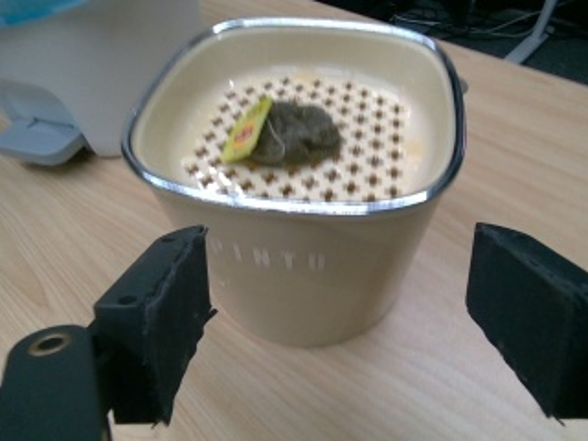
The soaked tea bag seen at (300, 133) measures 3.8 centimeters across.
Seen from the camera, the beige round container lies at a depth of 14.5 centimeters.
